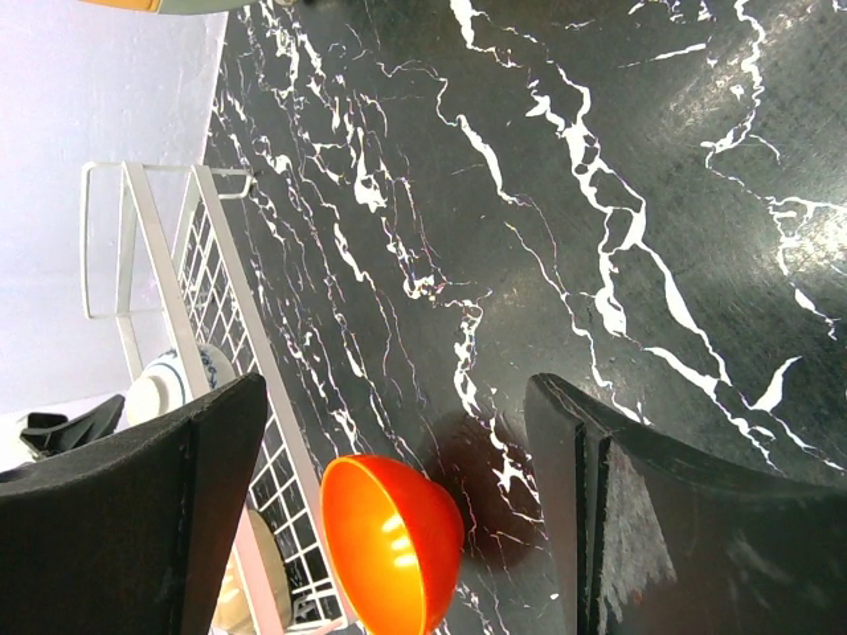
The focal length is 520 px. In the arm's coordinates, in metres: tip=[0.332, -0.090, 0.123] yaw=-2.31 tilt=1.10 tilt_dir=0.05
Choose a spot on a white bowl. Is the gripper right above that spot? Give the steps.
White bowl: at (156, 393)
Going straight down, the gripper lands at: (616, 332)
Gap right in the picture ≈ -0.342 m
Gap up in the picture ≈ -0.100 m
Picture right, in the arm's axes = (cos(yaw), sin(yaw)) = (cos(-2.31), sin(-2.31)) = (-0.674, -0.739)
Picture up, in the arm's axes = (-sin(yaw), cos(yaw)) = (0.739, -0.674)
Move = gap right × picture right + gap up × picture up = -0.342 × (-0.674, -0.739) + (-0.100) × (0.739, -0.674) = (0.157, 0.320) m
Target = tip + move = (0.332, -0.090) + (0.157, 0.320) = (0.489, 0.230) m
Distance to move = √(0.157² + 0.320²) = 0.356 m
Lined up (within 0.02 m)? 0.356 ≥ 0.02, so no
